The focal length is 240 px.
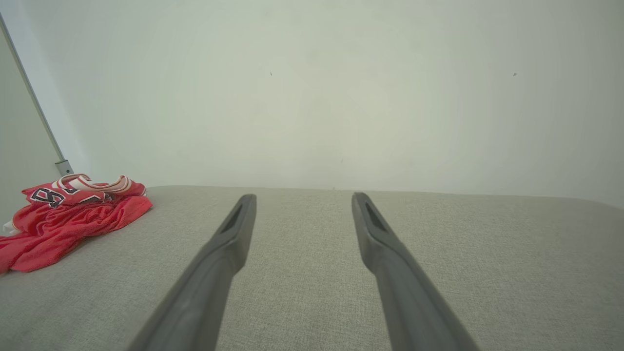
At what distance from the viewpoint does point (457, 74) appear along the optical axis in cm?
50.5

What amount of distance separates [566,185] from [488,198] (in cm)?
30.7

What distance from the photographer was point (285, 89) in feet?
2.067

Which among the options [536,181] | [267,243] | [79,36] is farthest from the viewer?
[79,36]

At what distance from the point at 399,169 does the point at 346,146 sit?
0.505ft

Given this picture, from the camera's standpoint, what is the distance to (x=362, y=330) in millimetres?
208

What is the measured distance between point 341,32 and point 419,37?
0.169m

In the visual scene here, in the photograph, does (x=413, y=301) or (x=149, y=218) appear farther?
(x=149, y=218)

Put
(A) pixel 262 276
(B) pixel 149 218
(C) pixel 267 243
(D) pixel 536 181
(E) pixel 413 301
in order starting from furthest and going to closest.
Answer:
(D) pixel 536 181 > (B) pixel 149 218 > (C) pixel 267 243 > (A) pixel 262 276 > (E) pixel 413 301

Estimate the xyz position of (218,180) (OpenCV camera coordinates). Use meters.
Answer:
(-0.327, -0.049, 0.823)

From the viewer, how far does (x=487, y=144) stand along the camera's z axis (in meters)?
0.541

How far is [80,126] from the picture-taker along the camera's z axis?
919mm

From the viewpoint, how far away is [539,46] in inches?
17.34

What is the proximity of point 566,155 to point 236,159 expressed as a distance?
2.783ft

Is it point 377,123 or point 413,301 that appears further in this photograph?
point 377,123

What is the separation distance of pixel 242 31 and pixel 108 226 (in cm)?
54.6

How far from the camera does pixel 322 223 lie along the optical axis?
14.08 inches

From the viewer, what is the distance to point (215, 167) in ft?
2.640

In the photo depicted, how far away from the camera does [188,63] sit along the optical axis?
684 millimetres

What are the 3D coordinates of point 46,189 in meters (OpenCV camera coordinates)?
(-0.431, -0.008, 0.363)

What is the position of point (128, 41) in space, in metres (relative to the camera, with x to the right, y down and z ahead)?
(-0.574, -0.478, 0.712)

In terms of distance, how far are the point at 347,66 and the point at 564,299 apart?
1.835ft

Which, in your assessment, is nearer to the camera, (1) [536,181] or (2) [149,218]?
(2) [149,218]
